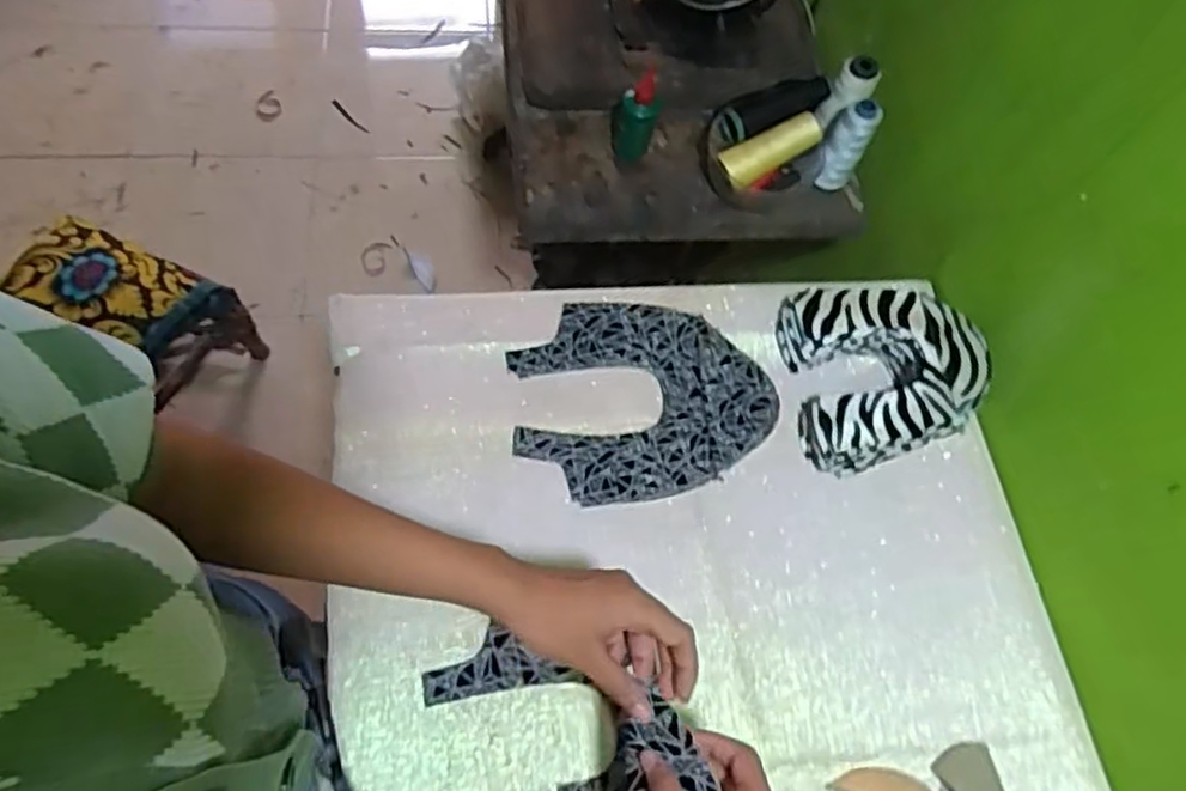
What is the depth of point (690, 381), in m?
0.737
